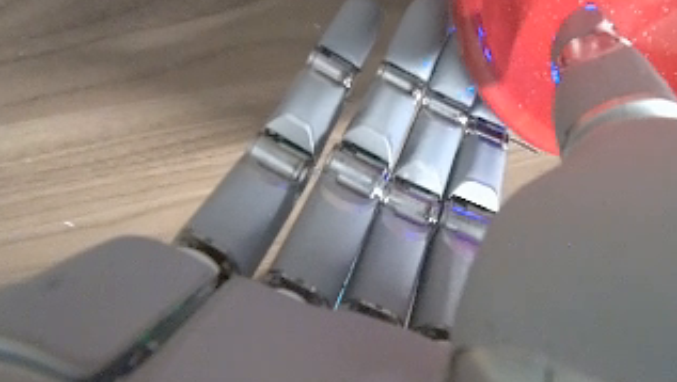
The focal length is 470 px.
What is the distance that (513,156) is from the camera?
0.764ft

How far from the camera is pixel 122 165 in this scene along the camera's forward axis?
0.749 ft

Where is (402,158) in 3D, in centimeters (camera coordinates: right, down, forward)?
(1.6, -0.7, 11.3)

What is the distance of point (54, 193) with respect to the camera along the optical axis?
0.790ft

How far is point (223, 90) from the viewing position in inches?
7.72

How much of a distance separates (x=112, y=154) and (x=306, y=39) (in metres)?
0.104

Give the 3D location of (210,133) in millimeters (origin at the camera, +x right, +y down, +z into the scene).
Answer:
(-54, -23, 214)

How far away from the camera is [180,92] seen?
196mm

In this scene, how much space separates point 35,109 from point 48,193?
0.171 ft

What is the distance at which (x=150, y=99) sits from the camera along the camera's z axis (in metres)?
0.199

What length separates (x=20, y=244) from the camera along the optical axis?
0.894 ft

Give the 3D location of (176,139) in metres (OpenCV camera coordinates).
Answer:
(-0.068, -0.020, 0.217)

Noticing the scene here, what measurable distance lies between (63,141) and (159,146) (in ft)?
0.121

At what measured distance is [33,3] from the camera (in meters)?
0.167

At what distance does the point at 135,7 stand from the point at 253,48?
0.127ft

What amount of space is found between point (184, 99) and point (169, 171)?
0.147 ft

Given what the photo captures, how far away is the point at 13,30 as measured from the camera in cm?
17.5
